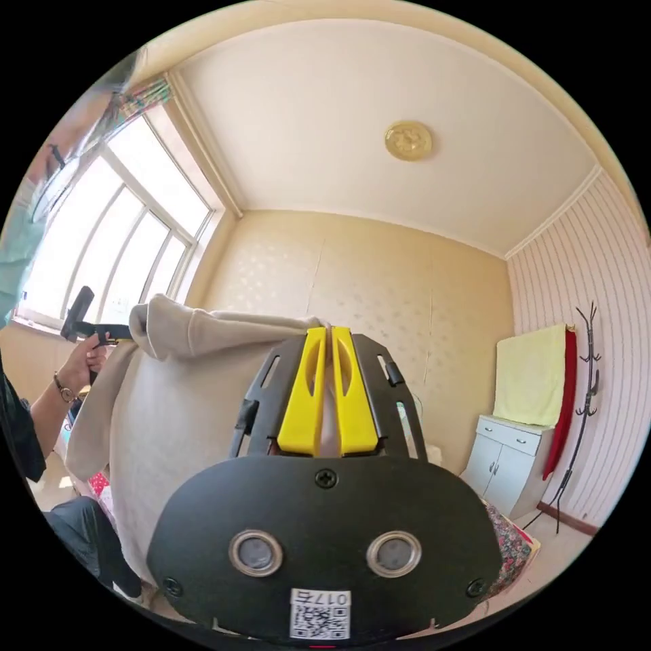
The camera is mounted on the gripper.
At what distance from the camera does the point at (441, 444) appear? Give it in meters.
2.064
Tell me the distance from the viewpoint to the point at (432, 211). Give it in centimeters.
221.0
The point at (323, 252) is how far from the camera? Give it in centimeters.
266.4
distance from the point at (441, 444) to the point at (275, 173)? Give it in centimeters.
453.7
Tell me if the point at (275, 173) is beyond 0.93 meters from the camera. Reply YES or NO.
YES
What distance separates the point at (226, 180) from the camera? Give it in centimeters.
219.3
